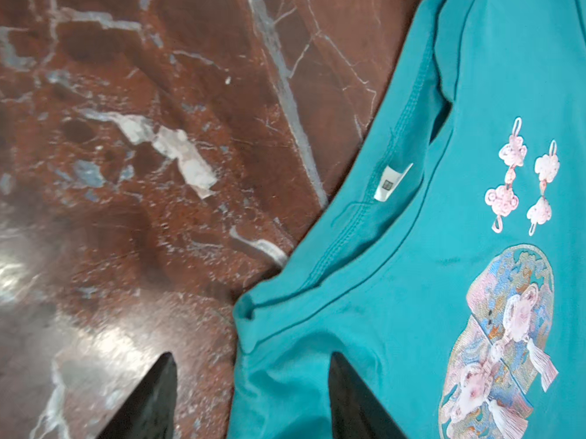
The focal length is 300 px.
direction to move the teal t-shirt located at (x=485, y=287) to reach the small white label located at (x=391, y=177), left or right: left
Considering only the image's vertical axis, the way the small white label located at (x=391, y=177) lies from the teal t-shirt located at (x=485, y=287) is up.
